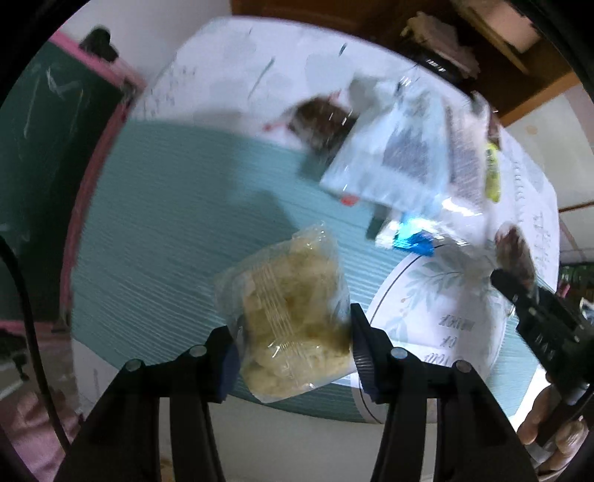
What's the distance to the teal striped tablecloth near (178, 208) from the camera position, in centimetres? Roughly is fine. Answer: Looks like 15 cm.
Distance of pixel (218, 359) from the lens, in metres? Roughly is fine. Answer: Close to 0.07 m.
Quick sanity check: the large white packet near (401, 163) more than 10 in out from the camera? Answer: No
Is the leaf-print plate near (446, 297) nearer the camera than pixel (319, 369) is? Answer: No
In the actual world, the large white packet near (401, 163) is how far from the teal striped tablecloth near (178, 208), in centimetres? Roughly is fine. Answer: Somewhere around 15 cm.
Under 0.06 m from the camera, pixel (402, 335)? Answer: No
